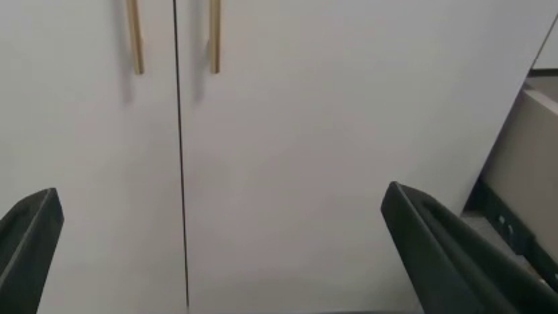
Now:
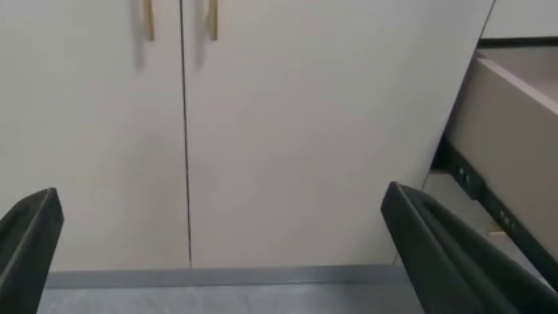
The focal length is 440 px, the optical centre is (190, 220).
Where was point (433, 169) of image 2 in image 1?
[467, 211]
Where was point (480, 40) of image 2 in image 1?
[532, 70]
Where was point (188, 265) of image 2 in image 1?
[186, 311]
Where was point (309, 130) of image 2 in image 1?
[325, 172]
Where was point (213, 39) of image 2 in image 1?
[215, 72]
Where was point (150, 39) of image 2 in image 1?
[140, 72]
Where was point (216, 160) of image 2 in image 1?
[218, 203]
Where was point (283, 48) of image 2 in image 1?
[298, 81]
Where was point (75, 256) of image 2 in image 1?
[60, 303]
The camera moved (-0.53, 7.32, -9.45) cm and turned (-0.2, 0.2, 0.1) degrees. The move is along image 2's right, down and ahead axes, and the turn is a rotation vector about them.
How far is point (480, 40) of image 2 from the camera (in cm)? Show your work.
Match in image 1: (532, 70)
Lens distortion: too large to triangulate
Depth: about 61.5 cm
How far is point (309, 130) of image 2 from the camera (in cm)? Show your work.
Match in image 1: (325, 172)
Lens distortion: small
With the camera's turn undone = (325, 172) rotated by (0.2, -0.2, -0.1) degrees = (323, 170)
Shift in y = 170 - 130 = 40 px
Pixels from centre = 170 - 220 = -50 px
Depth = (focal length * move down - pixels from centre * move ahead) / shift = (440 * 7.32 - (-50) * (-9.45)) / 40 = (3220.8 - 472.5) / 40 = 2748.3 / 40 = 68.7 cm
